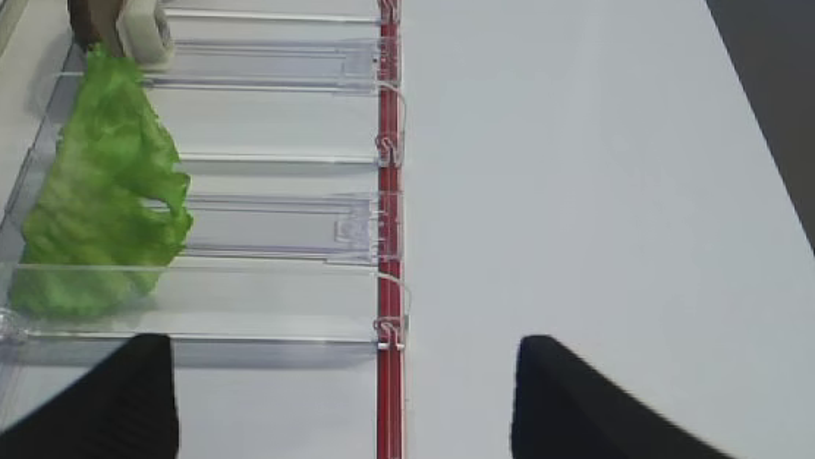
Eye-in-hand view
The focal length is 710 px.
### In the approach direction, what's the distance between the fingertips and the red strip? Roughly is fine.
242 mm from the fingertips.

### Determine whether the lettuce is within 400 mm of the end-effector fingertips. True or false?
true

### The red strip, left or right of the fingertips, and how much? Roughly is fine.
Just about 22 mm to the right.

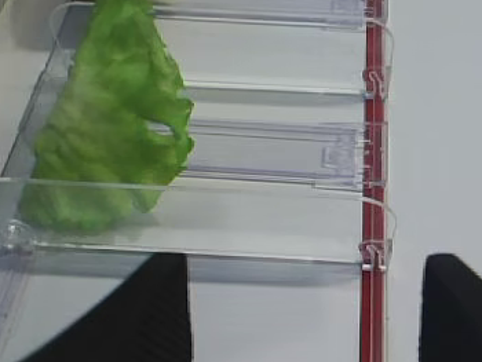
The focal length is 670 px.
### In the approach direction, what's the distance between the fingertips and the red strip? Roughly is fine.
147 mm from the fingertips.

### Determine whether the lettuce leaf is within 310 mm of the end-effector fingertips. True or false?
true

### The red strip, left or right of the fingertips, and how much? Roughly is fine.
Just about 30 mm to the right.

